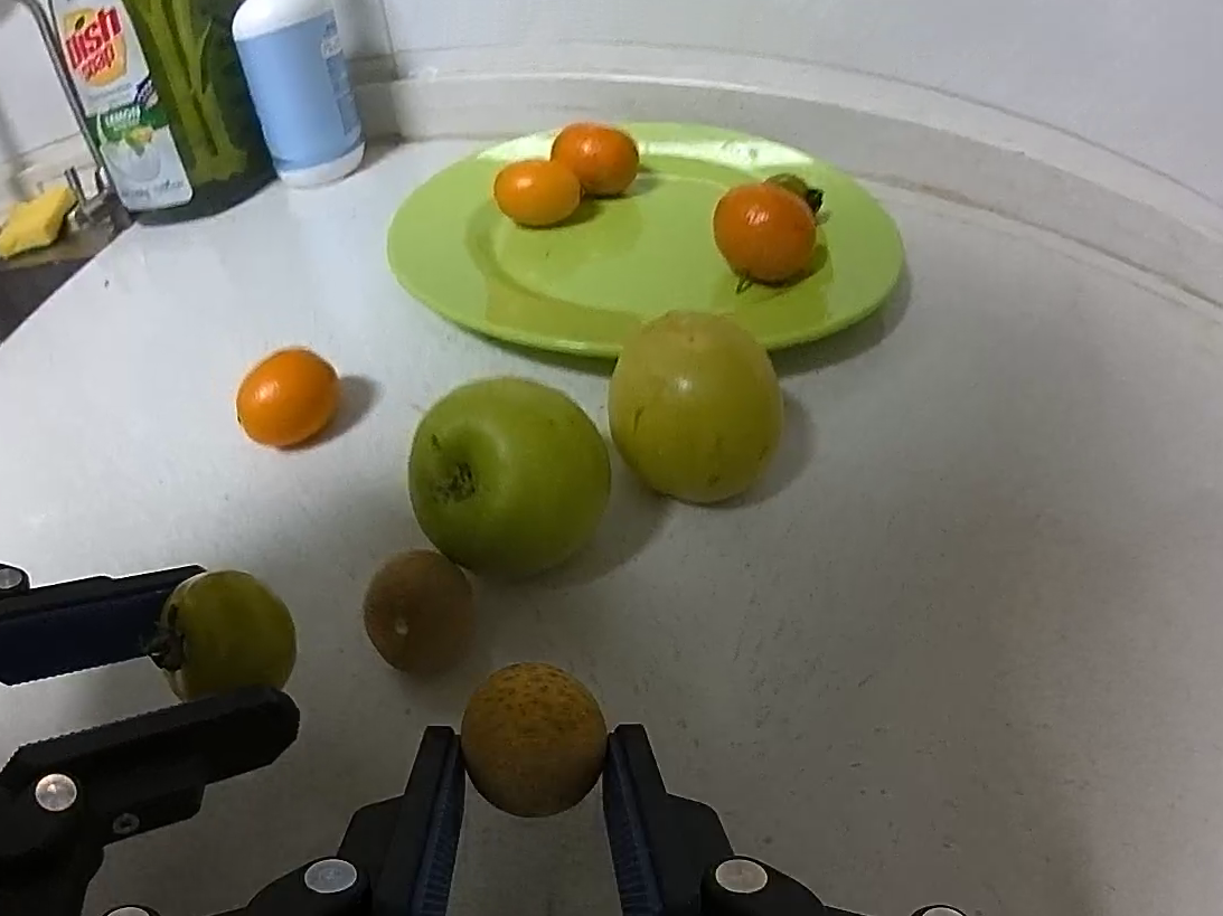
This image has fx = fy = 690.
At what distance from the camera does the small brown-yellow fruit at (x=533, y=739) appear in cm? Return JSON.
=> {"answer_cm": 11.0}
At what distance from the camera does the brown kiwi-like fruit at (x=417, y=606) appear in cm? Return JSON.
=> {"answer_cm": 15.5}
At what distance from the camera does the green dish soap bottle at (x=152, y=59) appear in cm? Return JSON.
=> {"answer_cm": 27.8}
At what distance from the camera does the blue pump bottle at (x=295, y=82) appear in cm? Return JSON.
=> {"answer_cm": 31.1}
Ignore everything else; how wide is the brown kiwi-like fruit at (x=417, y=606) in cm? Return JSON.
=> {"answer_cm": 2.7}
